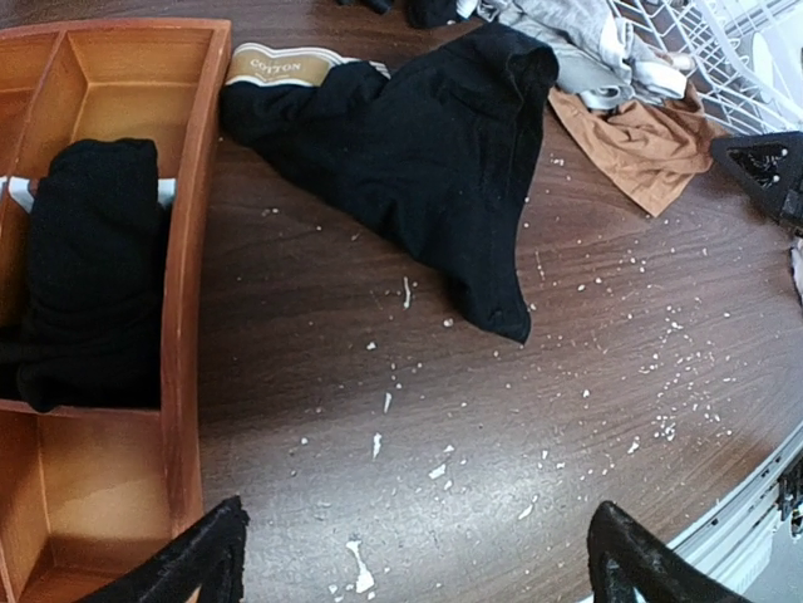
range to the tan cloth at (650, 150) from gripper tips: 30.8 cm
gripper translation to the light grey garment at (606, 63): Right: 13.9 cm, up: 14.9 cm and forward: 24.9 cm
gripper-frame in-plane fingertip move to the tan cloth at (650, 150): Right: 17.6 cm and up: 8.6 cm
